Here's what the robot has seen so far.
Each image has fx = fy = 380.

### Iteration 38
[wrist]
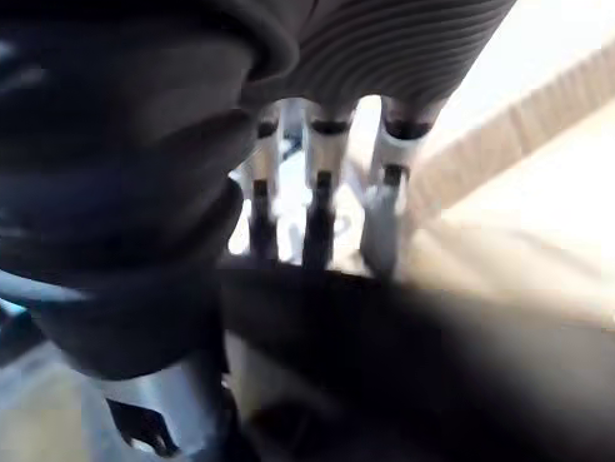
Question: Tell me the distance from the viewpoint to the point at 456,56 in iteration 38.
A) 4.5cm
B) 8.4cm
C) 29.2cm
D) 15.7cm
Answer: B) 8.4cm


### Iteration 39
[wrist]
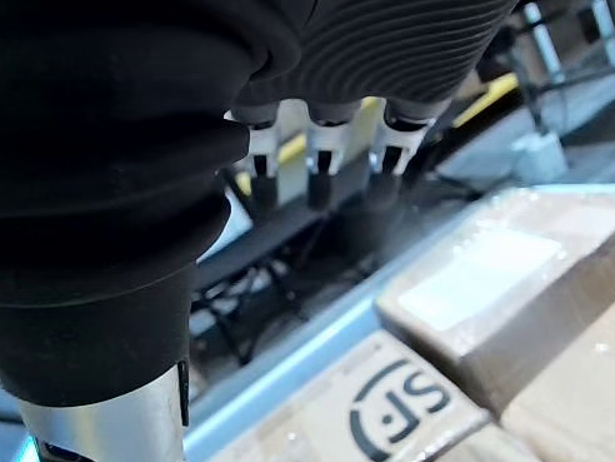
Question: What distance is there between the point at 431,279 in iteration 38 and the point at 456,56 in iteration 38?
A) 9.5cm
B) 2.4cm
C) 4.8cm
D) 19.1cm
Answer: A) 9.5cm

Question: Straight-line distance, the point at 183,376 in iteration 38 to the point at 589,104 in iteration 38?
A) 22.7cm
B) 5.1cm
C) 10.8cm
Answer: A) 22.7cm

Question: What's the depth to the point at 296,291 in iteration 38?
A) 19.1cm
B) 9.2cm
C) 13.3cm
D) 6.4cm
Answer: C) 13.3cm

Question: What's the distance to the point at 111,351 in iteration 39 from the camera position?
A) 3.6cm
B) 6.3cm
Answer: B) 6.3cm

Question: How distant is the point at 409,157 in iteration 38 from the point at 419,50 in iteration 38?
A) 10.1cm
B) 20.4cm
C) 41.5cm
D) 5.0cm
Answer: D) 5.0cm

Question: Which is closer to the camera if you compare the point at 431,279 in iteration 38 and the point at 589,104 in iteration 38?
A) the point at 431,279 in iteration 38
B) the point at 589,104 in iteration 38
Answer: A) the point at 431,279 in iteration 38

